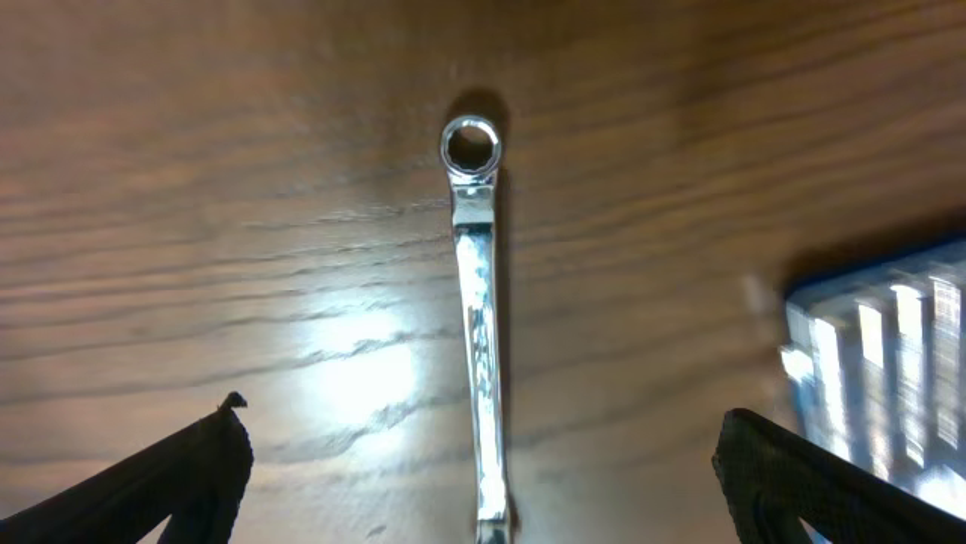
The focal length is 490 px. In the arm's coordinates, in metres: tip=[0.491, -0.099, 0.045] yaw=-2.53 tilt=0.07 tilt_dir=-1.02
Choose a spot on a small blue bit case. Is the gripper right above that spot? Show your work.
Small blue bit case: pixel (885, 363)
Spot straight below the gripper: (478, 325)
Offset right in the image ≈ 0.119 m
Offset up in the image ≈ -0.009 m
Image right, in the arm's axes = (cos(yaw), sin(yaw)) = (cos(-2.53), sin(-2.53)) = (-0.819, -0.574)
Image up, in the arm's axes = (-sin(yaw), cos(yaw)) = (0.574, -0.819)
Move = offset right × image right + offset up × image up = 0.119 × (-0.819, -0.574) + (-0.009) × (0.574, -0.819) = (-0.103, -0.061) m
New position = tip + move = (0.491, -0.099) + (-0.103, -0.061) = (0.388, -0.160) m
Distance to move = √((-0.103)² + (-0.061)²) = 0.120 m
Lined up (within 0.02 m)? 0.120 ≥ 0.02, so no
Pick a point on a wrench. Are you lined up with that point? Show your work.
Wrench: pixel (476, 302)
Spot straight below the gripper: (478, 325)
Offset right in the image ≈ -0.001 m
Offset up in the image ≈ 0.008 m
Image right, in the arm's axes = (cos(yaw), sin(yaw)) = (cos(-2.53), sin(-2.53)) = (-0.819, -0.574)
Image up, in the arm's axes = (-sin(yaw), cos(yaw)) = (0.574, -0.819)
Move = offset right × image right + offset up × image up = -0.001 × (-0.819, -0.574) + 0.008 × (0.574, -0.819) = (0.005, -0.006) m
New position = tip + move = (0.491, -0.099) + (0.005, -0.006) = (0.496, -0.105) m
Distance to move = √(0.005² + (-0.006)²) = 0.008 m
Lined up (within 0.02 m)? 0.008 < 0.02, so yes
